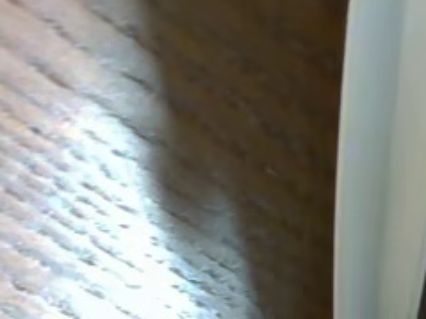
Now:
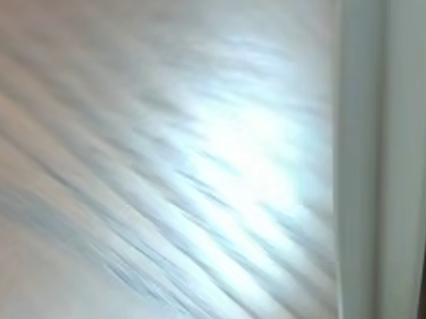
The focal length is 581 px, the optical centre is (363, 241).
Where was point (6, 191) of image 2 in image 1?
out of view
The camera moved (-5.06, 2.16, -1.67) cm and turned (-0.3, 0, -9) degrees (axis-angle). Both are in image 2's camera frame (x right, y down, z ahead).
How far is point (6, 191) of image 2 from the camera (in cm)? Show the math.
Same point in image 1: out of view, so can't triangulate
Depth by eye ≈ 11.3 cm
